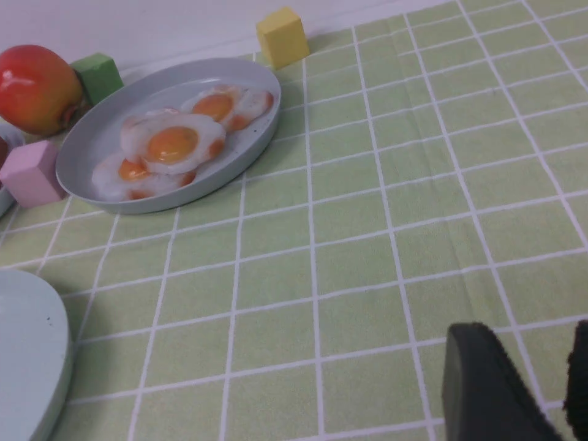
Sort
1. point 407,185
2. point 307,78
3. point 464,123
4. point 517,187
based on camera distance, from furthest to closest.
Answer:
point 307,78 → point 464,123 → point 407,185 → point 517,187

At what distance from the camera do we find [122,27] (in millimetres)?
567

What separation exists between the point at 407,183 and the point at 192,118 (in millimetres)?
189

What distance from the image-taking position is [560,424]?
0.741 ft

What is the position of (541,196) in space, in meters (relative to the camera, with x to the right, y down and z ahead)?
(0.141, -0.014, 0.314)

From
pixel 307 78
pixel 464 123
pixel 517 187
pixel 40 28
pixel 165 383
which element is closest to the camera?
pixel 165 383

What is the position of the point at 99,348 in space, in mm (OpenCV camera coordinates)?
(-113, 74, 325)

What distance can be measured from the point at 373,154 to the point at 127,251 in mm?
180

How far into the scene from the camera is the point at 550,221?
0.985 feet

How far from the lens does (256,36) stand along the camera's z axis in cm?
51.3

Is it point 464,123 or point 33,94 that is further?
point 33,94

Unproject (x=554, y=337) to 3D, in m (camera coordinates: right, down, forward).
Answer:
(0.120, 0.054, 0.253)

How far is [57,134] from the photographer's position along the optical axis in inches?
20.68

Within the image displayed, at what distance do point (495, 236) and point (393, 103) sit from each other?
155mm

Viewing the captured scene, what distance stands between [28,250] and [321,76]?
26.8cm

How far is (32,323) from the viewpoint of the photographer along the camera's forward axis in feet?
1.142

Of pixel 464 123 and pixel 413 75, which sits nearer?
pixel 464 123

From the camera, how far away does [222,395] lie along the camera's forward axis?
11.03 inches

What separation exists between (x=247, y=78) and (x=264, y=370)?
0.288m

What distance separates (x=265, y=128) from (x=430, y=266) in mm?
175

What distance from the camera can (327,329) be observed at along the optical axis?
29.0 centimetres

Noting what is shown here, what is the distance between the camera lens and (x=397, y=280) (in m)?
0.300

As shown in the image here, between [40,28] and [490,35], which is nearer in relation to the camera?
[490,35]
